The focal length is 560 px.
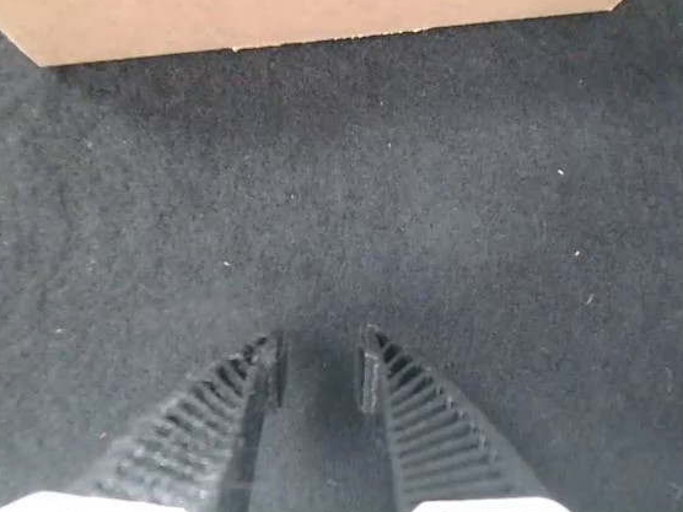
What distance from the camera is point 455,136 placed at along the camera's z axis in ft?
0.572

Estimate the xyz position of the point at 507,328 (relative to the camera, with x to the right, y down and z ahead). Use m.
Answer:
(0.050, 0.022, 0.169)

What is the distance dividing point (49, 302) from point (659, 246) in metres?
0.183

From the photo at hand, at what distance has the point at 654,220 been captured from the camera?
176mm

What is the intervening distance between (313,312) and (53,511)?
0.313 feet

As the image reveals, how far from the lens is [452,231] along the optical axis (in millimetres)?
171

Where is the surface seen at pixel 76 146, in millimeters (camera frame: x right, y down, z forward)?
(-78, -32, 163)

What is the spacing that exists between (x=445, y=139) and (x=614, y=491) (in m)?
0.116

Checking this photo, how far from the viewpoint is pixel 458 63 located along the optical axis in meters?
0.177

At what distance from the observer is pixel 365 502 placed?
0.520 feet

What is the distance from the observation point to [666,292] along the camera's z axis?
0.571ft

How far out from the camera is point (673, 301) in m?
0.174

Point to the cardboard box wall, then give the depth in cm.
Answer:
(318, 5), 15.4 cm

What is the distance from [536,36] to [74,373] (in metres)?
0.173

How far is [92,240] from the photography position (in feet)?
0.526
